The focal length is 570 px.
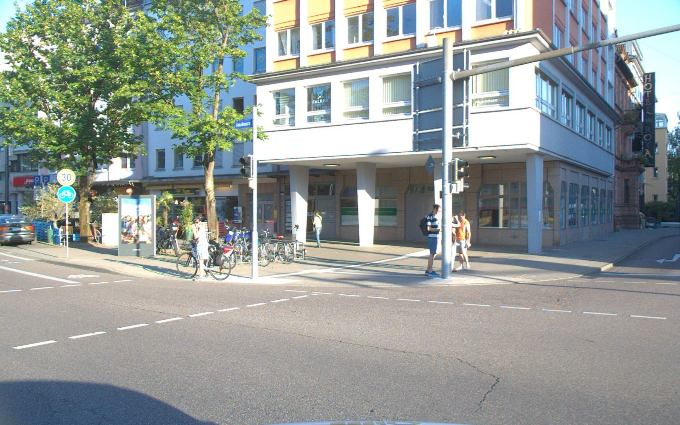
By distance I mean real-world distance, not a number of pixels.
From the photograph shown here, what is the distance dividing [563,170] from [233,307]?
22807 mm

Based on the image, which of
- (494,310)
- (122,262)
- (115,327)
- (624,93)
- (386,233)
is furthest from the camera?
(624,93)

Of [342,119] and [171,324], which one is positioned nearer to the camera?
[171,324]

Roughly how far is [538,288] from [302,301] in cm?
578

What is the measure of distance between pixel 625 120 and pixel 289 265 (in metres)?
39.4

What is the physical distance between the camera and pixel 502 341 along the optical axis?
7.24m

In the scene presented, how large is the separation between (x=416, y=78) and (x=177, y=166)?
1153 inches

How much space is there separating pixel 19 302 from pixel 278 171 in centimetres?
2647

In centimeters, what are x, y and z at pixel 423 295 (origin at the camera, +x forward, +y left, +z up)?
(1187, -162, -171)

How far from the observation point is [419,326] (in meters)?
8.21

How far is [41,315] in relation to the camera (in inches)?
365

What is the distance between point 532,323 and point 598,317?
48.5 inches

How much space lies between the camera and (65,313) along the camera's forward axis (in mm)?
9437

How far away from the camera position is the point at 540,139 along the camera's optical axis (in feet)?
75.5

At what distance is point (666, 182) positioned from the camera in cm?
6719

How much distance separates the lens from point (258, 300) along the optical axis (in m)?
11.2

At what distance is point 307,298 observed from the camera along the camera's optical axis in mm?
11597

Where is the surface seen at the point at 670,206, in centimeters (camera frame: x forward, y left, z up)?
(6319, -3597, 31)

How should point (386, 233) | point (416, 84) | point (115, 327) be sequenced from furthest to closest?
point (386, 233), point (416, 84), point (115, 327)

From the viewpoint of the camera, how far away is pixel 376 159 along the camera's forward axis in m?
27.1

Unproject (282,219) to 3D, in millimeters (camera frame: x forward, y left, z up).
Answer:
(36857, 4066, -621)

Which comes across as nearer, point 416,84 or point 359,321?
point 359,321

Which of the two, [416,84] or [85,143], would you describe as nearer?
[416,84]
